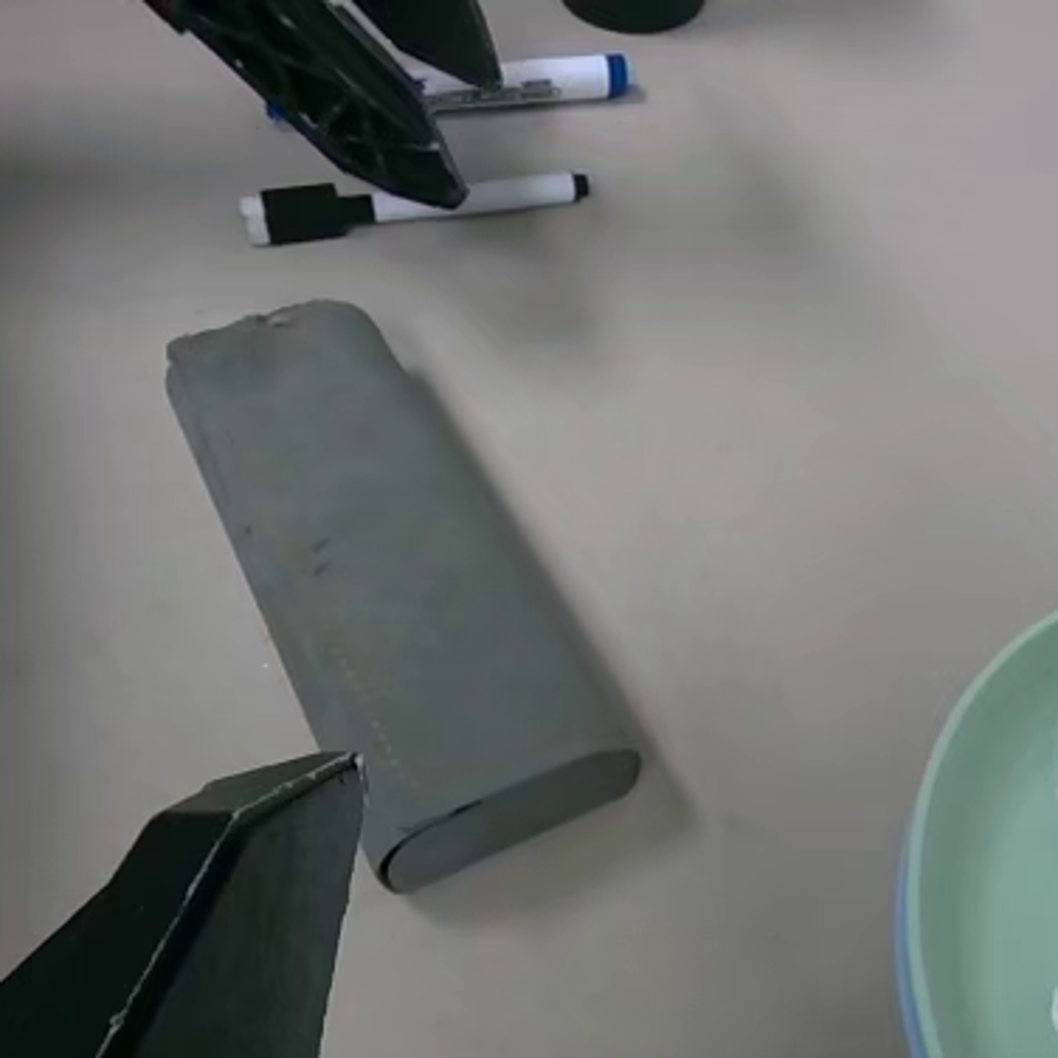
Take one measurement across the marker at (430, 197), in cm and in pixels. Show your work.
Real span ≈ 10.9 cm
Endpoints: (244, 221), (585, 178)
Apparent span = √((585 − 244)² + (221 − 178)²) = 344 px
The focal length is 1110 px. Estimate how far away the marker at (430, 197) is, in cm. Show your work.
Distance from the camera = focal length × real span / apparent span = 1110 × 10.9 / 344 = 35.2 cm
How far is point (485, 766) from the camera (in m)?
0.23
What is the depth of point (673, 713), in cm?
26.1
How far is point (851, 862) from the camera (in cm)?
24.5
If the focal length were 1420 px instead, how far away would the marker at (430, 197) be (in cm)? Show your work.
Distance from the camera = focal length × real span / apparent span = 1420 × 10.9 / 344 = 45.0 cm
